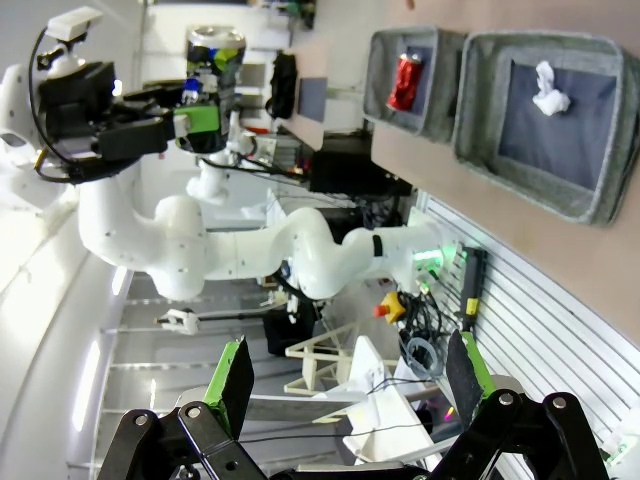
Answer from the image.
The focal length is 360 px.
The vector from the surface at [41, 423] to the surface at [275, 216] has a length of 2.22 m.
Going straight from the surface at [399, 54] to the surface at [46, 231] covers 2.62 m.
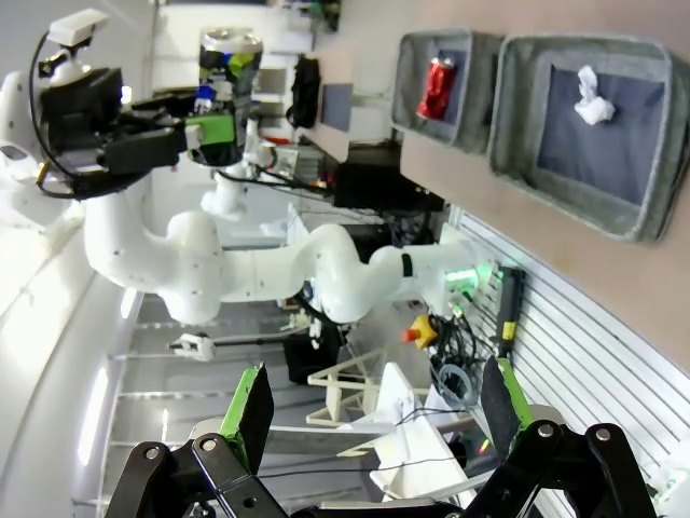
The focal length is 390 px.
The vector from the surface at [198, 409] to the surface at [439, 271] has a length of 2.99 m.
Going straight from the surface at [223, 113] to the surface at [645, 352] covers 0.66 m.
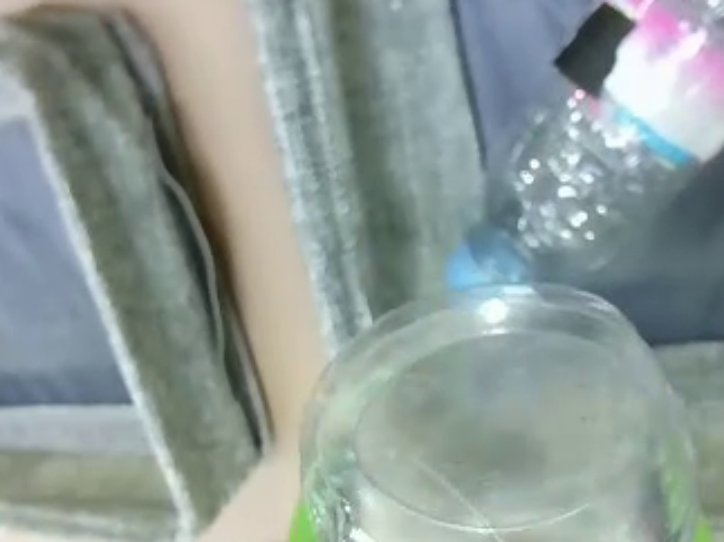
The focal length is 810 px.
The vector from the surface at [516, 5] to the surface at [231, 254] has a length of 0.16 m.
Going straight from the surface at [321, 101] to the surface at [507, 171] covers 0.07 m.
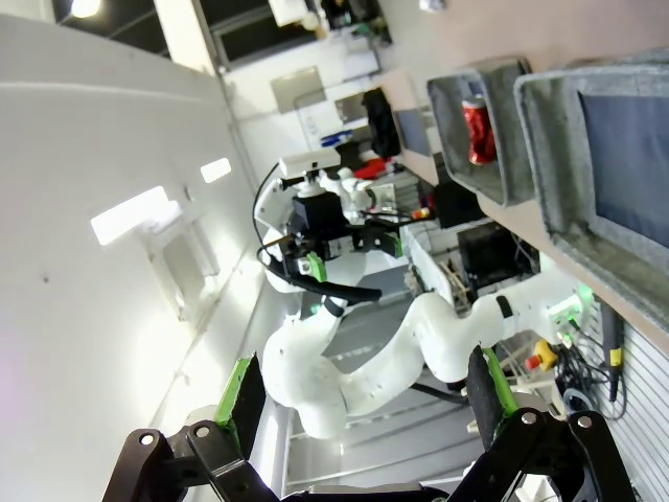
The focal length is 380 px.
The vector from the surface at [216, 384] to the surface at [347, 106] has a length of 4.78 m.
Going straight from the surface at [78, 100] to the surface at [462, 438] covers 4.08 m.
